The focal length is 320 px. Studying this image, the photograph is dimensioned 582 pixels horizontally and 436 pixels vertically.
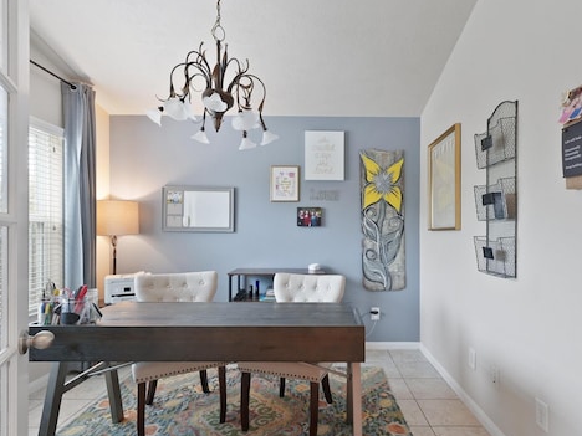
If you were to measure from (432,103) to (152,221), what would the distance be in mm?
3078

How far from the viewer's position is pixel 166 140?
11.8 feet

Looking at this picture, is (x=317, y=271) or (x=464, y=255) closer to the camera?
(x=464, y=255)

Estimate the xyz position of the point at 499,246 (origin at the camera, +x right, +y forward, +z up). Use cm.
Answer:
(119, 167, -16)

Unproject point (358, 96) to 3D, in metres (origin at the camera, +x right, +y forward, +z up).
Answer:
(0.68, 3.07, 1.17)

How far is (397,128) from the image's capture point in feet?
10.9

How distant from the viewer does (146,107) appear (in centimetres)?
349

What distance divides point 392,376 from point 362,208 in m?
1.64

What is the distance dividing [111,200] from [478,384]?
3.61 meters

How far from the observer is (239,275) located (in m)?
3.05

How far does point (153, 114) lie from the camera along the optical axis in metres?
1.81

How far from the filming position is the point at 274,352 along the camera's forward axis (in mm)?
1464

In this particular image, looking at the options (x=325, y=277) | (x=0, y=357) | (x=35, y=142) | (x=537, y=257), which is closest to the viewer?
(x=0, y=357)

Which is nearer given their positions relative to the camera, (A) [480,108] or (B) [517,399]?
(B) [517,399]

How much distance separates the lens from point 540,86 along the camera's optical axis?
1.38 metres

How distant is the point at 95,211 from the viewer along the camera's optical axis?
3.16m

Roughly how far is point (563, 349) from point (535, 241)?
1.59 ft

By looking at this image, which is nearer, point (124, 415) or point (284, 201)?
point (124, 415)

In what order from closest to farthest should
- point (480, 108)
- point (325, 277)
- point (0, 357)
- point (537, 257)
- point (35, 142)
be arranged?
point (0, 357)
point (537, 257)
point (480, 108)
point (325, 277)
point (35, 142)

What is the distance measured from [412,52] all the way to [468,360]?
2.38m

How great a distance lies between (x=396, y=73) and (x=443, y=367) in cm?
256

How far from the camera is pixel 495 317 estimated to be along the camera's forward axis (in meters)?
1.72

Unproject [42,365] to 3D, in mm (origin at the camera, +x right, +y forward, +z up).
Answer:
(-1917, 2690, -1172)
